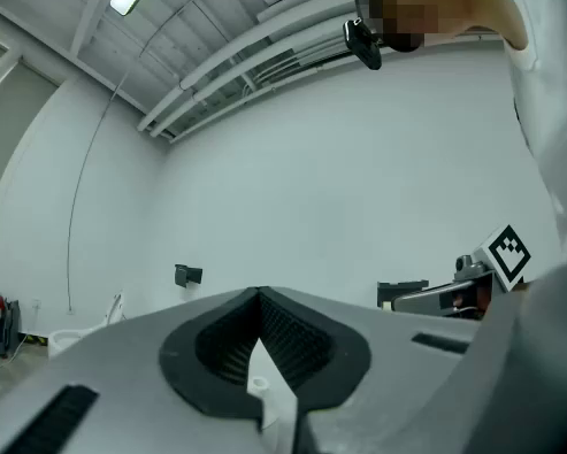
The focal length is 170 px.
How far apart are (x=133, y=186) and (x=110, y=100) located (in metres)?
1.110

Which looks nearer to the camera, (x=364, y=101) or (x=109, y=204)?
(x=364, y=101)

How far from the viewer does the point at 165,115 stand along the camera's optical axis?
157.1 centimetres

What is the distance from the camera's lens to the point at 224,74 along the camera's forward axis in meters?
1.009

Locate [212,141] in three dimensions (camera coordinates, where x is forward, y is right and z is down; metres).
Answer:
(1.417, -0.663, -0.802)

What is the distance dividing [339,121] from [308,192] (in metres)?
0.496

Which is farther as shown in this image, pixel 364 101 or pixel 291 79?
pixel 291 79

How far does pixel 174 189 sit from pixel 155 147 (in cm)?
86.1

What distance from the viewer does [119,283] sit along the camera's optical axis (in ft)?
4.285

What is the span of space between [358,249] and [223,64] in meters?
1.899

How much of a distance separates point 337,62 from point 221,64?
43.02 inches

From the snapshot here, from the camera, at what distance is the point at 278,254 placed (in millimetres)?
868

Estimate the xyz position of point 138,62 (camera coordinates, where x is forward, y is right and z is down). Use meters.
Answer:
(0.905, -1.454, -1.681)

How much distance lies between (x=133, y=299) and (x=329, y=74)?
2.723 metres

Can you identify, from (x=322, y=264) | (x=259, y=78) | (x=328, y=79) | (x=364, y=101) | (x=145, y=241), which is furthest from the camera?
(x=145, y=241)

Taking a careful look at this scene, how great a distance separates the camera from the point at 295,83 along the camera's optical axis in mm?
1169

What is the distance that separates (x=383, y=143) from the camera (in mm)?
783

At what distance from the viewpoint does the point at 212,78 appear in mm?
1276

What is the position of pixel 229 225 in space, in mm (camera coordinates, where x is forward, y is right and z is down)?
(1045, -334, -2)

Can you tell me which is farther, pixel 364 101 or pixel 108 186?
pixel 108 186

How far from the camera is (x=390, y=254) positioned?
26.55 inches

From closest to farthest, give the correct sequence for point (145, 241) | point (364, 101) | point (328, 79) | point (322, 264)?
1. point (322, 264)
2. point (364, 101)
3. point (328, 79)
4. point (145, 241)

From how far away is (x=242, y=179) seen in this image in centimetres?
110.9
